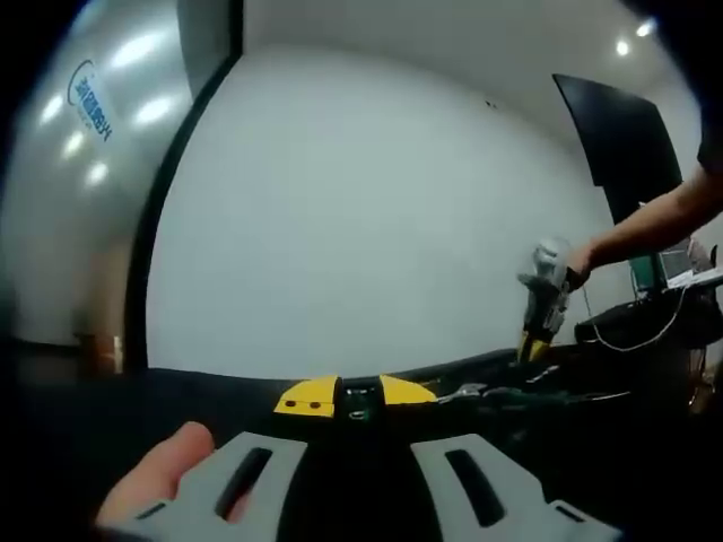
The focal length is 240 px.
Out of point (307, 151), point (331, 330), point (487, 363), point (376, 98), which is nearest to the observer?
point (487, 363)

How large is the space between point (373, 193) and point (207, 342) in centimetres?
68.6

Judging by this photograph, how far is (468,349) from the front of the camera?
2.434 ft

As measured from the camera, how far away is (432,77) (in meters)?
1.152

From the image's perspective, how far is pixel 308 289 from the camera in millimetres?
639

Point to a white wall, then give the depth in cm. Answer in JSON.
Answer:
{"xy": [374, 215], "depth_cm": 75.4}

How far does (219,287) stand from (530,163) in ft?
5.952

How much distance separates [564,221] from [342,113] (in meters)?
1.524

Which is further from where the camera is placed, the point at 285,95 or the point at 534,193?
the point at 534,193

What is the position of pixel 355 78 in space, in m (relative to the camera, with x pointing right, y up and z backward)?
(-0.053, 0.975, -0.928)

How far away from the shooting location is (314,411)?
7.3 cm

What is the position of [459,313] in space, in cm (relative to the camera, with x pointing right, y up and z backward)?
(31.8, -14.6, -76.2)

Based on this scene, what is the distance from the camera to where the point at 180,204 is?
569 mm

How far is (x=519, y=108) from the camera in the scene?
1.392 m

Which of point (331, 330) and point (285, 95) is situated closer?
point (331, 330)

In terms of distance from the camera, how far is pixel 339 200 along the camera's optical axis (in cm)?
73.0

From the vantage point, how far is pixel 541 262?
301 mm

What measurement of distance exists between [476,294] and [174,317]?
0.982 meters

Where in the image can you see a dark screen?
(621, 147)
